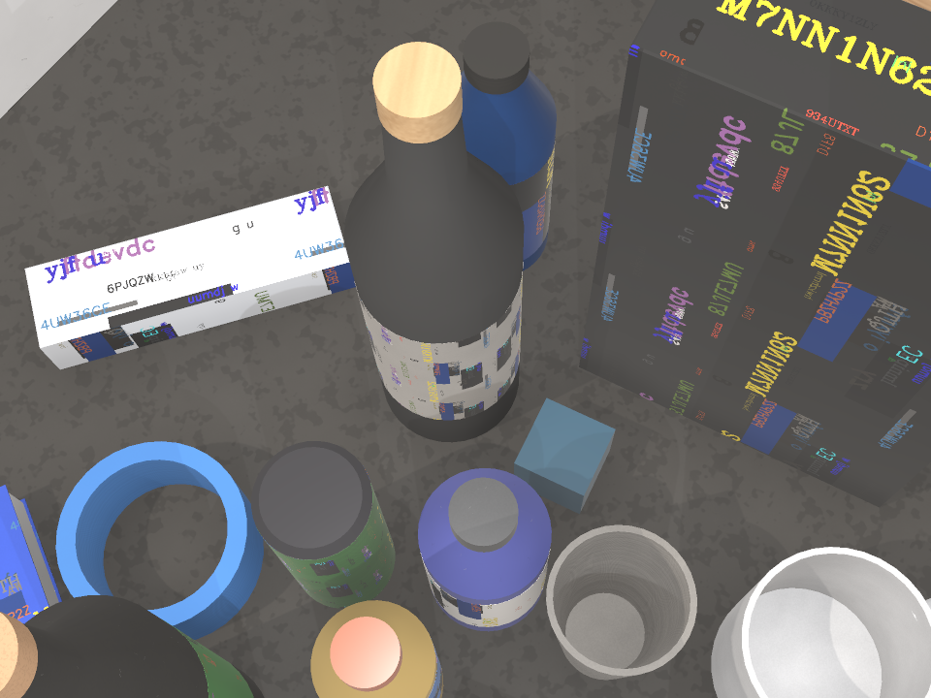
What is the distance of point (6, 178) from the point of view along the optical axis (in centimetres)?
77.2

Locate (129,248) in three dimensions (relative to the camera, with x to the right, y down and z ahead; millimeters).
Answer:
(-185, -55, 713)

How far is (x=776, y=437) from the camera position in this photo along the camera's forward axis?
0.669 meters

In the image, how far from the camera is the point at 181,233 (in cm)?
71.6

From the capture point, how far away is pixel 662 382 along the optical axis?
678 millimetres

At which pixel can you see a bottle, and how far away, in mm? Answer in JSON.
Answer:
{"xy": [375, 654], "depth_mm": 550}

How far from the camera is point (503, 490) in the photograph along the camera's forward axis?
0.557 meters

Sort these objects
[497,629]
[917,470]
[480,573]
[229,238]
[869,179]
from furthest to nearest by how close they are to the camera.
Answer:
[229,238]
[497,629]
[917,470]
[480,573]
[869,179]

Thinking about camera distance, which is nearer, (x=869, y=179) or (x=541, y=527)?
(x=869, y=179)

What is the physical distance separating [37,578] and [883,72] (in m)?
0.471

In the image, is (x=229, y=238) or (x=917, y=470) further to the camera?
(x=229, y=238)

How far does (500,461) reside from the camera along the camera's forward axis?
27.62 inches

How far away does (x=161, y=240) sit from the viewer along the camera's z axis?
71.5 centimetres

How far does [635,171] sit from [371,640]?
0.743 ft

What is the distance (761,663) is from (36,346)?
1.416ft

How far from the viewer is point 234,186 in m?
0.766

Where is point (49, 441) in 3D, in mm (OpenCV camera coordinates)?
(-229, 51, 713)

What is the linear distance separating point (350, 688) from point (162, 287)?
25.8cm
